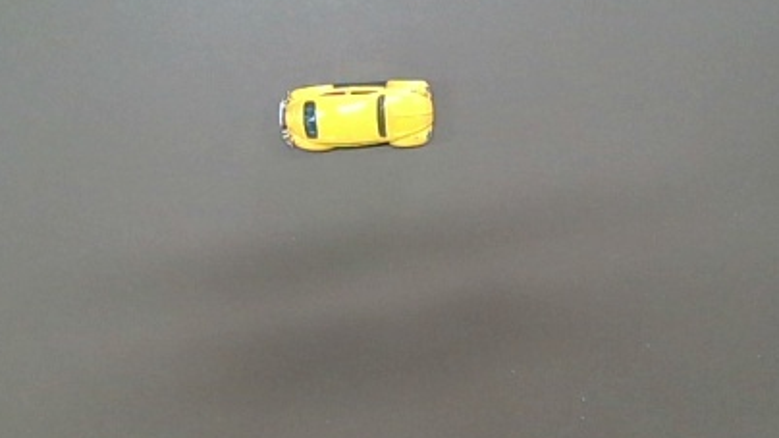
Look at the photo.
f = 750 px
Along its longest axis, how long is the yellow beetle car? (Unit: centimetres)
10.9
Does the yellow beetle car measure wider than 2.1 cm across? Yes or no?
yes
